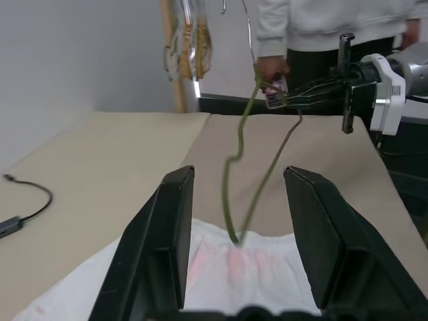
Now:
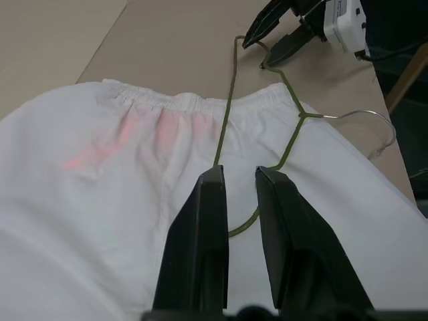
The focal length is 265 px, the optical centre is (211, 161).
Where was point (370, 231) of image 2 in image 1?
out of view
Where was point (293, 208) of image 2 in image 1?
on the gripper
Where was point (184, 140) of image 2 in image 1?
[250, 275]
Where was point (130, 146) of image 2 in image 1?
[203, 278]
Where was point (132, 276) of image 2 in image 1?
out of view
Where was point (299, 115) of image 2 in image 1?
hidden
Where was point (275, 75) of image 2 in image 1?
hidden
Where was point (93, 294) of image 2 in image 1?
out of view
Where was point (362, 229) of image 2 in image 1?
out of view
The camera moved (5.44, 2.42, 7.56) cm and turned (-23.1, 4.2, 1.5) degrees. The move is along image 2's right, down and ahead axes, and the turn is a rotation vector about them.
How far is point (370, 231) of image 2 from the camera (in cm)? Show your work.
In image 1: out of view, so can't triangulate
Estimated depth ≈ 22.8 cm
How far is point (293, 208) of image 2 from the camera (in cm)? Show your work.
In image 1: it moves with the camera, so can't triangulate
Estimated depth ≈ 7.1 cm
